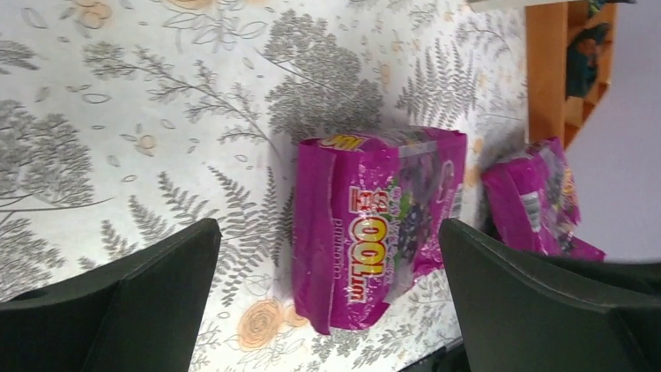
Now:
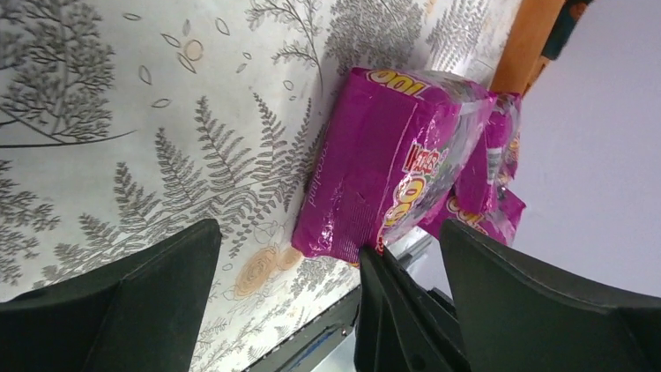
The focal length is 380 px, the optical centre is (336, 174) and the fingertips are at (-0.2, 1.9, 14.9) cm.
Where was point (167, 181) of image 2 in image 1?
[145, 234]
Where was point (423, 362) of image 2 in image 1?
out of view
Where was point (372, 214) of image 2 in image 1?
[335, 255]
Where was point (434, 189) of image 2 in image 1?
[410, 228]
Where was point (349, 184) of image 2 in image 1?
[316, 233]
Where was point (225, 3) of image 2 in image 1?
[165, 109]
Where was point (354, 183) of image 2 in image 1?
[317, 230]
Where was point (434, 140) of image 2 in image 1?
[372, 181]
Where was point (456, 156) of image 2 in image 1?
[423, 194]
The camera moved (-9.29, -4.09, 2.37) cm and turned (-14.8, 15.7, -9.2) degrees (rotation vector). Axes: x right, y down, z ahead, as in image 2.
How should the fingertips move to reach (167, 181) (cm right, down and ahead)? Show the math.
In image 1: (145, 234)
Lens distortion: small
Corrected for the turn = (145, 234) rotated by (14.8, -15.7, 9.2) degrees = (-12, 89)
Shift in x = -12 - 167 = -179 px
Pixels from centre = -12 - 336 = -348 px
Depth = (focal length * move right - pixels from centre * move ahead) / shift = (380 * (-9.29) - (-348) * 2.37) / (-179) = (-3530.2 - (-824.76)) / (-179) = -2705.44 / (-179) = 15.1 cm
Right of the camera = (x - centre x) * depth / focal length = (167 - 336) * 15.1 / 380 = -6.7 cm
Down from the camera = (y - centre y) * depth / focal length = (181 - 174) * 15.1 / 380 = 0.3 cm
From the fingertips = (right, down, depth) - fingertips = (-6.7, 0.3, 15.1) - (-0.2, 1.9, 14.9) = (-6.5, -1.6, 0.2) cm
Is that point where the fingertips would close? no
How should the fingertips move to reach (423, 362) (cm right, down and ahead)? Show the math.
In image 1: out of view, so can't triangulate
Depth: about 19.0 cm
Right of the camera = (x - centre x) * depth / focal length = (423 - 336) * 19.0 / 380 = 4.3 cm
Down from the camera = (y - centre y) * depth / focal length = (362 - 174) * 19.0 / 380 = 9.4 cm
From the fingertips = (right, down, depth) - fingertips = (4.3, 9.4, 19.0) - (-0.2, 1.9, 14.9) = (4.5, 7.5, 4.1) cm
Is that point where the fingertips would close? no
